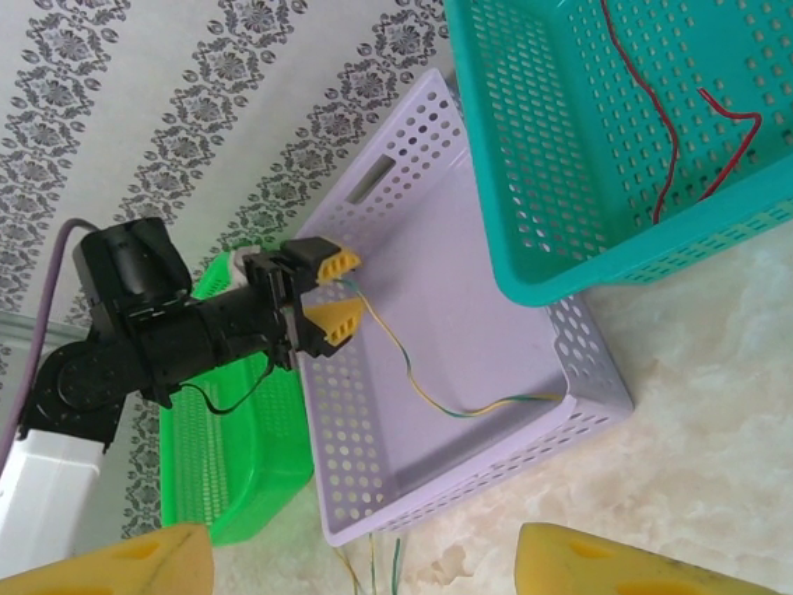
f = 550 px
Taken left-right from the claw, the teal basket near (571, 146) is located 6 inches right.
Looking down the gripper's axis, the fingertips are behind the teal basket near (571, 146) by 14 inches.
According to the wrist camera, the teal basket near (571, 146) sits relative to the claw's center line at 1 inch up.
